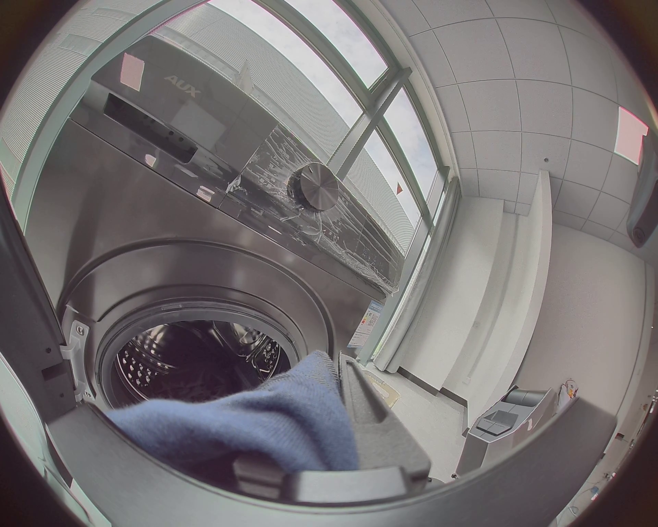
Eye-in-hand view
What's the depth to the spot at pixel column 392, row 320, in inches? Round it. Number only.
79

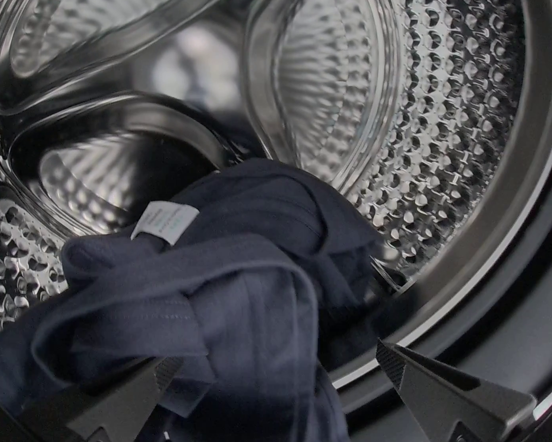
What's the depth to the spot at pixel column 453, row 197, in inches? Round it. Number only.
7

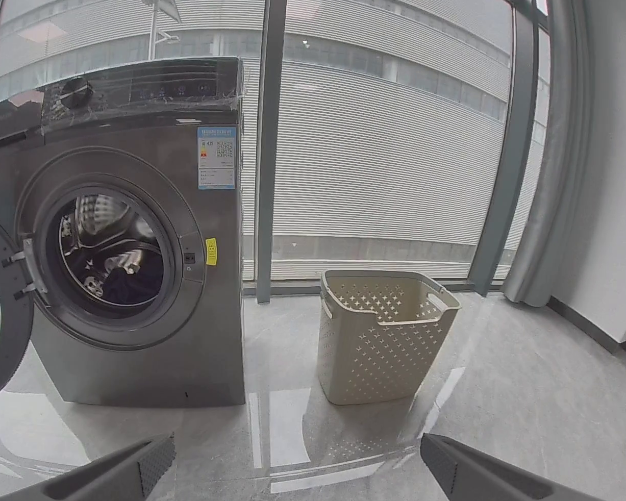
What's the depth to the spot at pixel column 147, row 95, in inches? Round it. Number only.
15

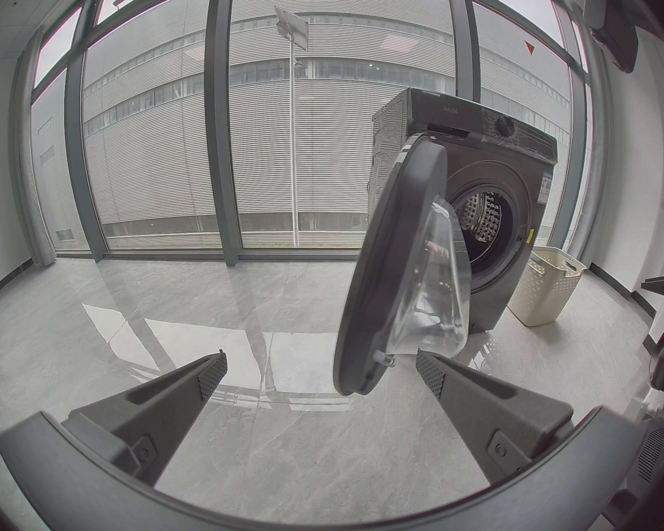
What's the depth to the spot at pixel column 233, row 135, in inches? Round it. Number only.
38

